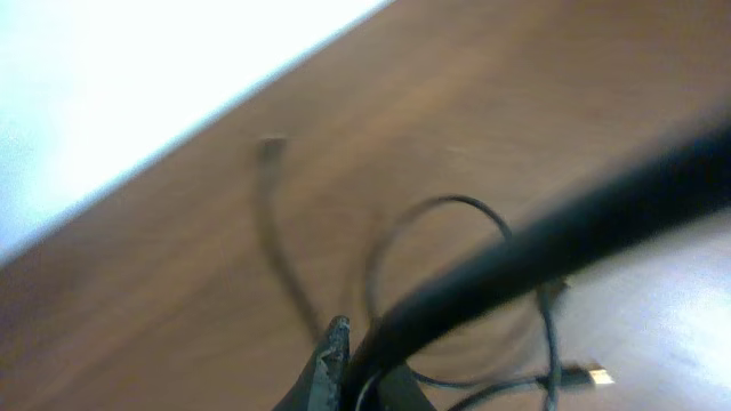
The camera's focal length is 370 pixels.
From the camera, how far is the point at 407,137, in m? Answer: 0.39 metres
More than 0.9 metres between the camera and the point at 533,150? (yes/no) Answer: no
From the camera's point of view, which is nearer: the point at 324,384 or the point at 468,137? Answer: the point at 324,384
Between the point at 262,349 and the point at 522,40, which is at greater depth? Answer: the point at 522,40
